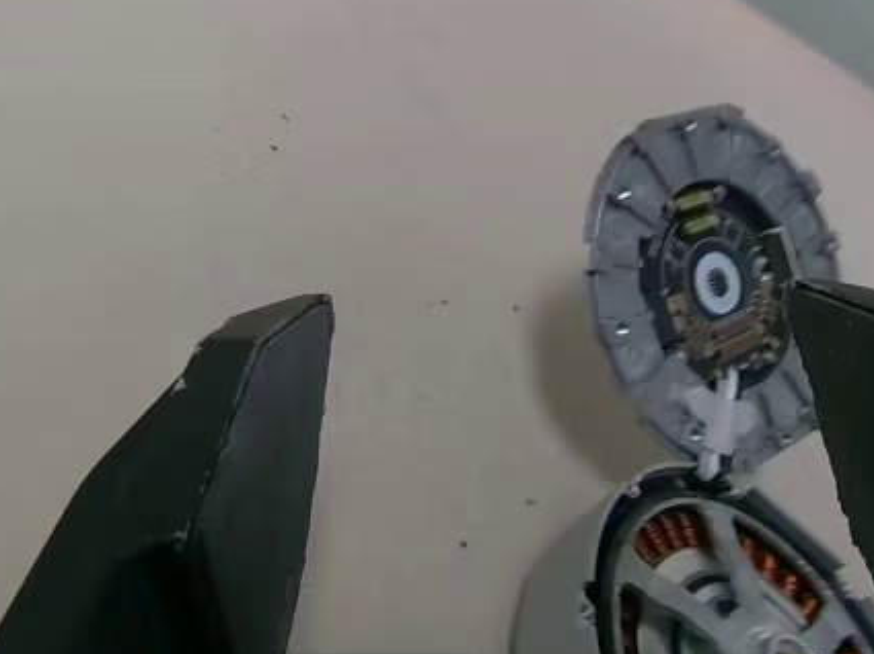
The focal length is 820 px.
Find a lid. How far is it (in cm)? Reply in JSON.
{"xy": [702, 219], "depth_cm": 20.7}
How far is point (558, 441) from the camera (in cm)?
20.9
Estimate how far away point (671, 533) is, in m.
0.17
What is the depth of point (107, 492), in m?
0.06
